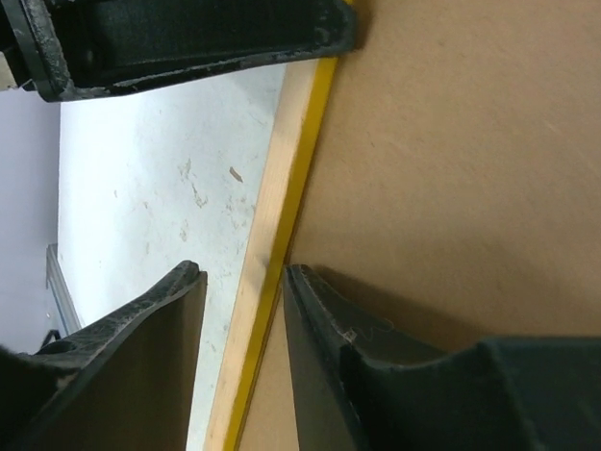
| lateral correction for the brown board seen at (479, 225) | 0.06 metres to the right |
